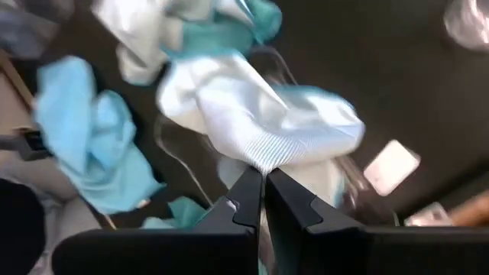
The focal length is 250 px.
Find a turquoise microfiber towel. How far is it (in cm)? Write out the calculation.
Location: (84, 121)
Edges: (54, 62), (128, 210)
Apparent size = sqrt((128 - 54)^2 + (210 - 62)^2) = 165 px
Physical size: about 27.7 cm
Distance = focal length * physical size / apparent size = 250 * 27.7 / 165 = 42.0 cm
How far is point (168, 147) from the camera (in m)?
0.40
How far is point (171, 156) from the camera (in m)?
0.40
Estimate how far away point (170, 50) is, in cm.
34.6
